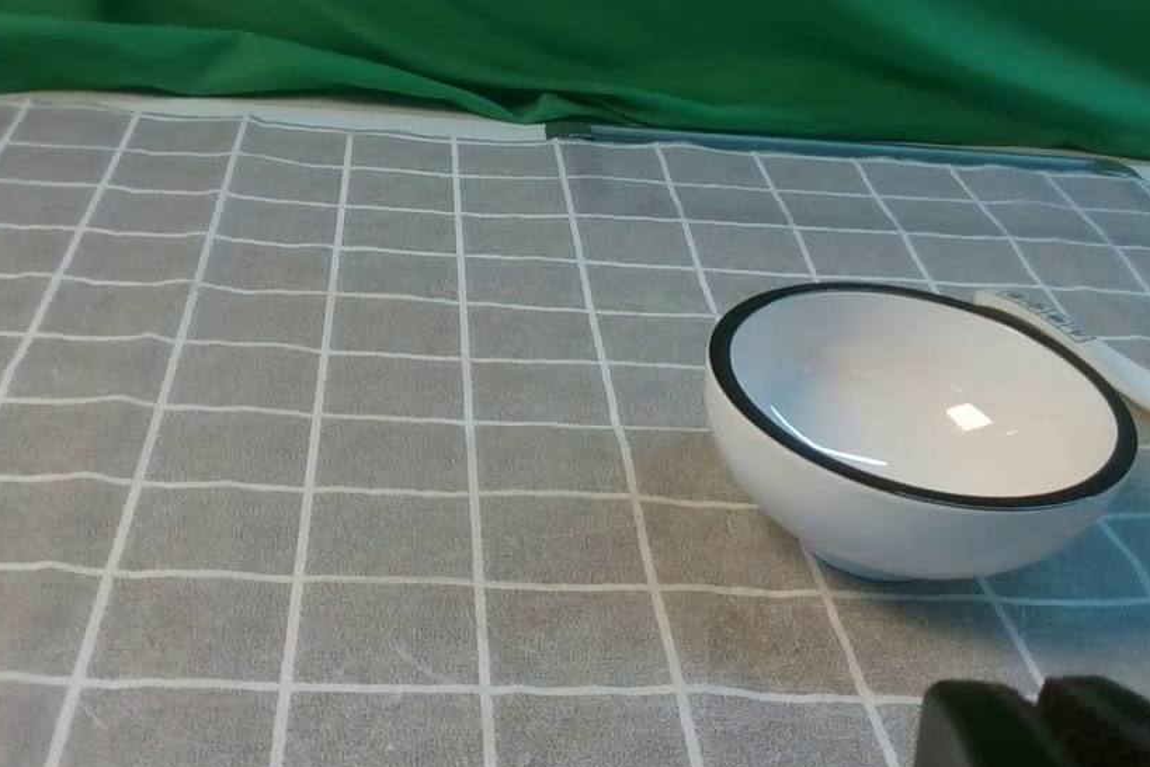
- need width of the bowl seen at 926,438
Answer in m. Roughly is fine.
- 0.11 m.
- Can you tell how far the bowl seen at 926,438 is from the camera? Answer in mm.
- 373 mm.
